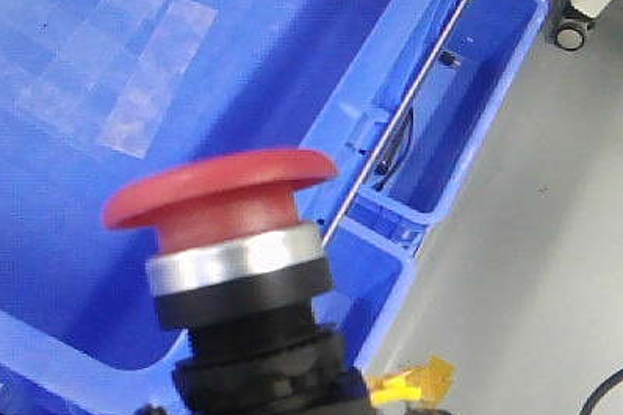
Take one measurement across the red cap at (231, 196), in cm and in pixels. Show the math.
Real size ≈ 3.7 cm
Opposite edges: (106, 225), (336, 173)
Apparent size = √((336 - 106)² + (225 - 173)²) = 236 px
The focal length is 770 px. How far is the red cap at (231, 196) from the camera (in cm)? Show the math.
Distance = focal length · real size / apparent size = 770 · 3.7 / 236 = 12.1 cm
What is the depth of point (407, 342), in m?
1.359
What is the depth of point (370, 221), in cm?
97.6
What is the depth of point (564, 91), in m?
1.610
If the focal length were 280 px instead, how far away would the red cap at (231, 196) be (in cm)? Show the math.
Distance = focal length · real size / apparent size = 280 · 3.7 / 236 = 4.4 cm
